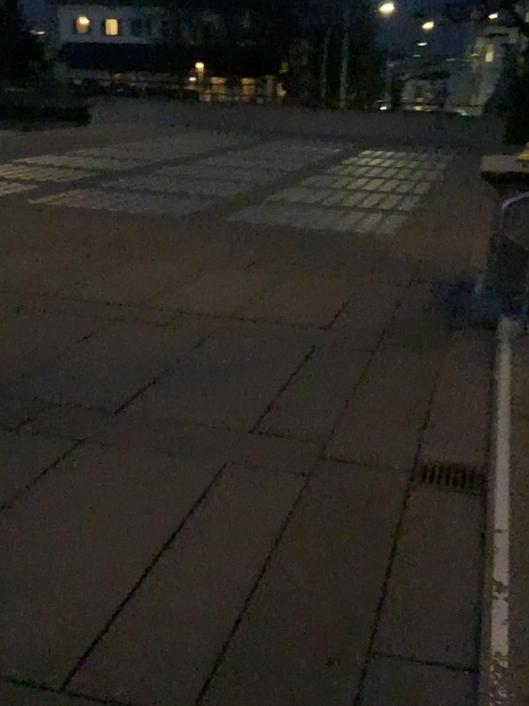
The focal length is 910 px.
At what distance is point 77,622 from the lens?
2956 mm

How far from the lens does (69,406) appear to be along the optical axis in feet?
15.6

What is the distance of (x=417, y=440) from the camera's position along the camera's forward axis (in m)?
4.59

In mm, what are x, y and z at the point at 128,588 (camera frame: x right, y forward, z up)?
(-473, 3164, -823)

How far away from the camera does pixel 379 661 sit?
2.84 meters

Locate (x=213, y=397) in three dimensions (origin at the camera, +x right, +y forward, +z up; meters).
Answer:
(-0.28, 4.98, -0.25)

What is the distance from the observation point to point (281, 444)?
445 centimetres

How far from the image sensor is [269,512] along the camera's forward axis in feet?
12.4

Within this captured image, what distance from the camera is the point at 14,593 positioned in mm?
3096

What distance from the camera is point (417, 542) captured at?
3.60m

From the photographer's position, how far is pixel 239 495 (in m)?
3.91
